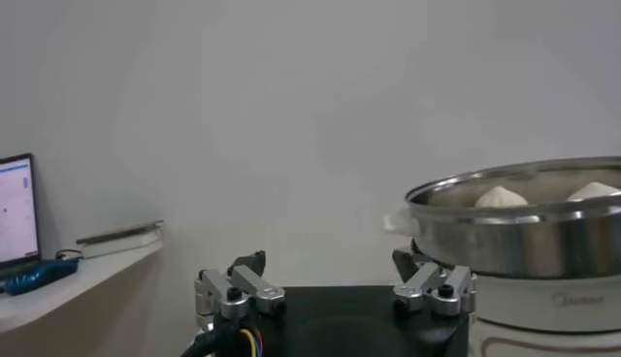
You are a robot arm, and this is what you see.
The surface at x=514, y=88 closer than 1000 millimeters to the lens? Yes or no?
yes

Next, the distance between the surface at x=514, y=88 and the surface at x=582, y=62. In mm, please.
149 millimeters

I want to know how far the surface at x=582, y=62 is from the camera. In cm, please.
66.6 centimeters

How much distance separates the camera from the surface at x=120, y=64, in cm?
66.4 centimeters

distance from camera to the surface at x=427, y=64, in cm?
66.7 centimeters

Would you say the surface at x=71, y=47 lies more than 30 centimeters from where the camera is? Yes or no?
yes

